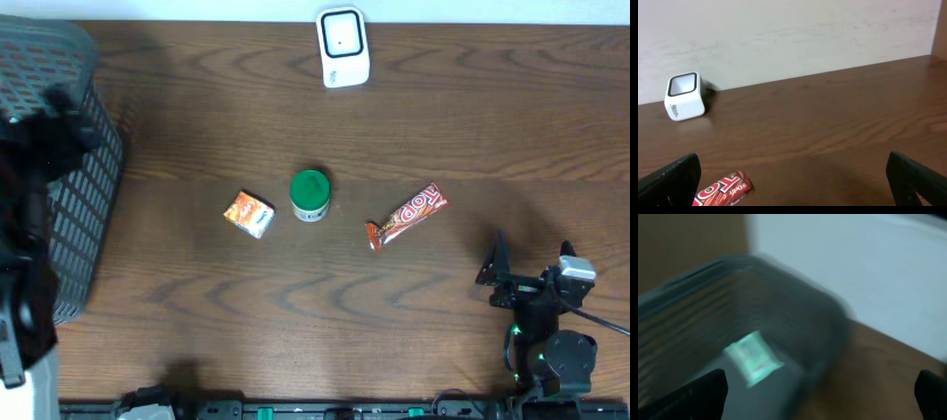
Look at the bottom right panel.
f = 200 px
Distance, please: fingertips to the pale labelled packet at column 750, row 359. 44.8 cm, roughly.
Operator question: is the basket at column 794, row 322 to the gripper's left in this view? Yep
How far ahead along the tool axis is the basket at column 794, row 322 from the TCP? Something like 31.8 cm.
